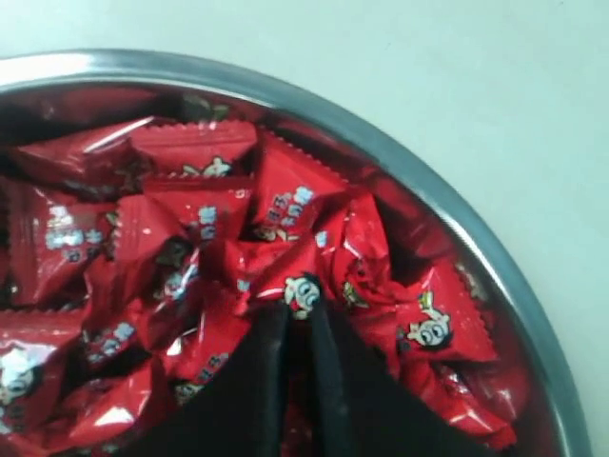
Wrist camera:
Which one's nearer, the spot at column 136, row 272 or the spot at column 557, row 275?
The spot at column 136, row 272.

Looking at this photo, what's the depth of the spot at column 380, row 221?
13.5 cm or so.

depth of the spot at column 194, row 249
It's roughly 11.9 cm from the lens.

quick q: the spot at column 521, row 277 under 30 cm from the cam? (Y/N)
Y

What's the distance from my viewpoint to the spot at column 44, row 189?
Looks like 12.9 cm.

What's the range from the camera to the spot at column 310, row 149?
Around 12.8 cm.

